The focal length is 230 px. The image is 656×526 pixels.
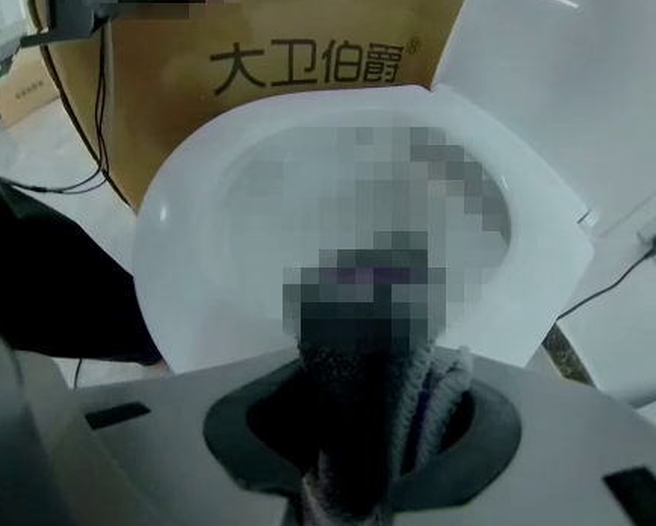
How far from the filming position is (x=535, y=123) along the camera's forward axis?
0.181m

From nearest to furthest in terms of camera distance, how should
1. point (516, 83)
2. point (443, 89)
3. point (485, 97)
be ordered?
point (516, 83) < point (485, 97) < point (443, 89)

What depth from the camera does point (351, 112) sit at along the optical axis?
23.6 cm

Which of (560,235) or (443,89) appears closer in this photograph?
(560,235)

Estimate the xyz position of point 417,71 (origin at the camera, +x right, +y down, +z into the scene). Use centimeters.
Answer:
(17.9, -40.4, 35.6)

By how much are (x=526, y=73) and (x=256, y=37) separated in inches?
14.88

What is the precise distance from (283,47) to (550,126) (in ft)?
1.295

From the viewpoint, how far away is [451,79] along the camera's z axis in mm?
257

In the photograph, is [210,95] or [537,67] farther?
[210,95]

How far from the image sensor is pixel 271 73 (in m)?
0.287

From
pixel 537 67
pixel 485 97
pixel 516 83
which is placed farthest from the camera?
pixel 485 97

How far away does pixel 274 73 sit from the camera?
0.289 metres

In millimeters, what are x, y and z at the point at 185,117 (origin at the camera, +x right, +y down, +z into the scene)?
(-235, -219, 294)

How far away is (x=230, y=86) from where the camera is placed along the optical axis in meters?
0.283

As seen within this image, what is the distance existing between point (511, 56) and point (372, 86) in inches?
10.42

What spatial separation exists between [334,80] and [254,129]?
235mm

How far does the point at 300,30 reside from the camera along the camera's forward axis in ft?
0.791

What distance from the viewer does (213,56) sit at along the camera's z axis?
235mm

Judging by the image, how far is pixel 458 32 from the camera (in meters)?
0.201

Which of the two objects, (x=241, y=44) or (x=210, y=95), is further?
(x=210, y=95)

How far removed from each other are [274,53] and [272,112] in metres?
0.150

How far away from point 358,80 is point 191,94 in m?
0.293

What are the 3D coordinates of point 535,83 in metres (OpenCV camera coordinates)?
(0.252, -0.218, 0.157)
